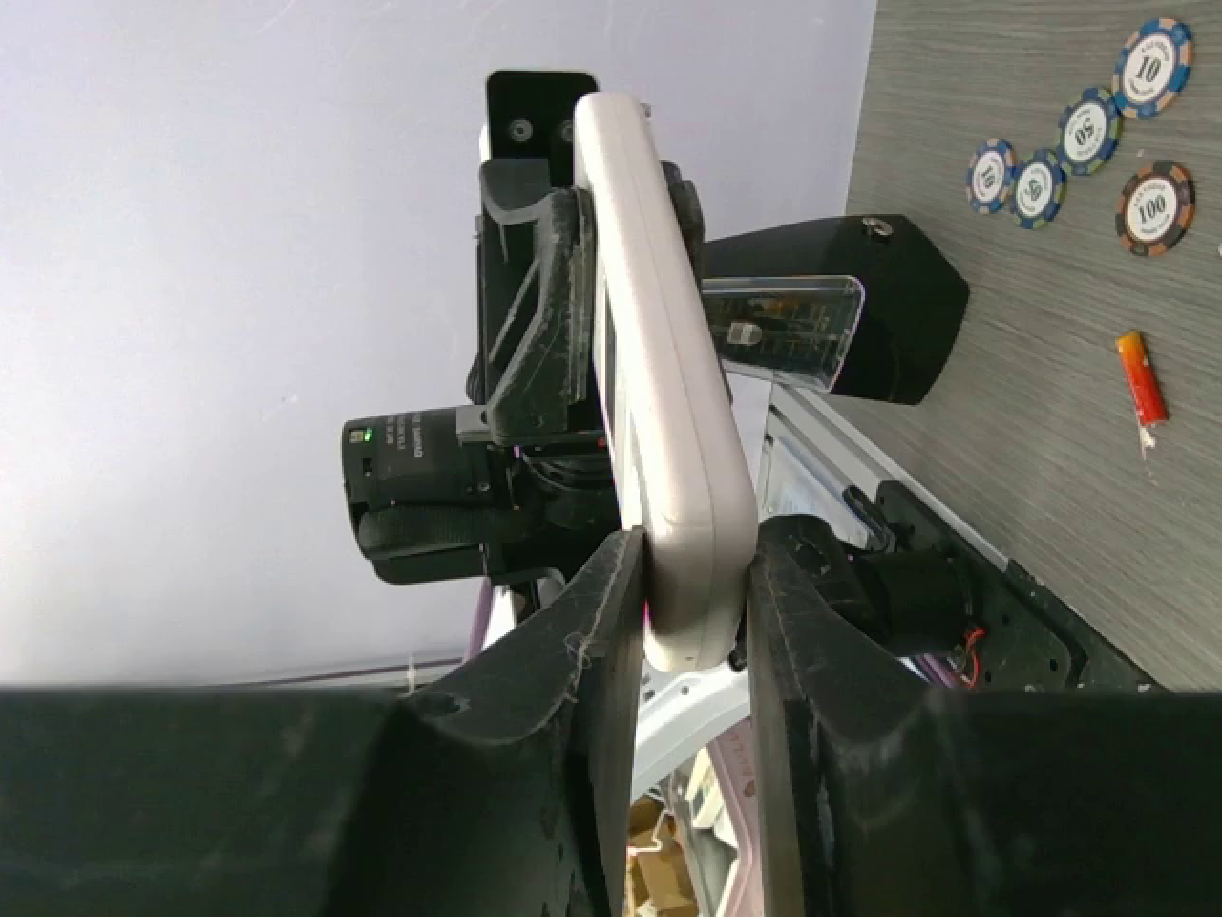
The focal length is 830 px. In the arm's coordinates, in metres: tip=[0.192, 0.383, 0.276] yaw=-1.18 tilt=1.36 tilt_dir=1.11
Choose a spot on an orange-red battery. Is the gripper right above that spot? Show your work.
Orange-red battery: at (1133, 352)
Spot straight below the gripper: right of the image
Gap right in the image ≈ -0.152 m
Gap up in the image ≈ 0.055 m
Image right, in the arm's axes = (cos(yaw), sin(yaw)) = (cos(-1.18), sin(-1.18)) = (0.381, -0.925)
Image up, in the arm's axes = (-sin(yaw), cos(yaw)) = (0.925, 0.381)
Move = gap right * image right + gap up * image up = -0.152 * (0.381, -0.925) + 0.055 * (0.925, 0.381) = (-0.007, 0.162) m
Target = tip + move = (0.192, 0.383) + (-0.007, 0.162) = (0.185, 0.545) m
Length of the move = sqrt((-0.007)^2 + 0.162^2) = 0.162 m
Lined up (within 0.02 m)? 0.162 >= 0.02, so no
